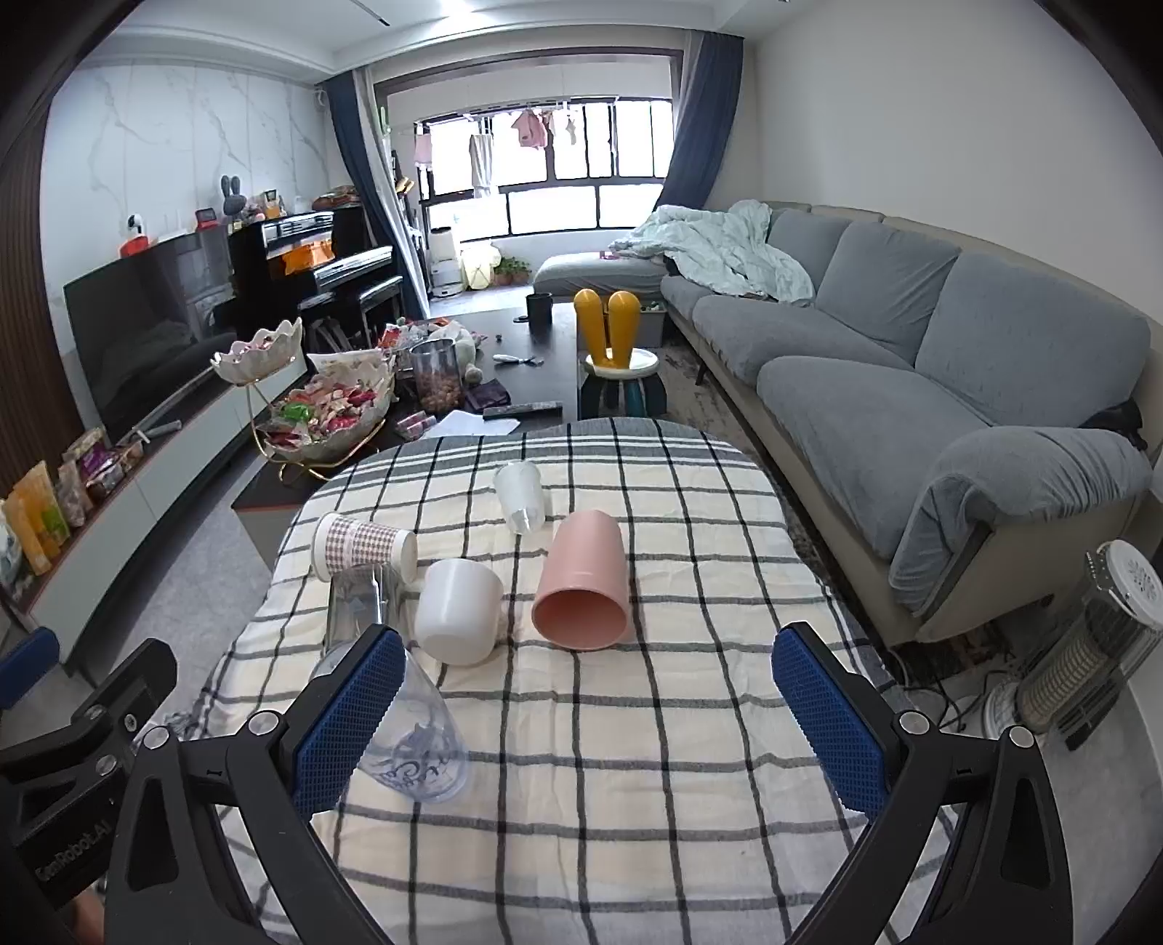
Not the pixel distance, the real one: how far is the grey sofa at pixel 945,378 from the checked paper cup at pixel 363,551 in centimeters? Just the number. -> 147.3
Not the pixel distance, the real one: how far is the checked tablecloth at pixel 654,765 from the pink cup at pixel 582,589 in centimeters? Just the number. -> 13.6
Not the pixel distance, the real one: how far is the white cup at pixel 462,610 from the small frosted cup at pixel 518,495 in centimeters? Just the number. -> 16.3
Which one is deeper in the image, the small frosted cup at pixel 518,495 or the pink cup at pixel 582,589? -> small frosted cup
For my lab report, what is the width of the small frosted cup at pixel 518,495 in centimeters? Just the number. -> 4.7
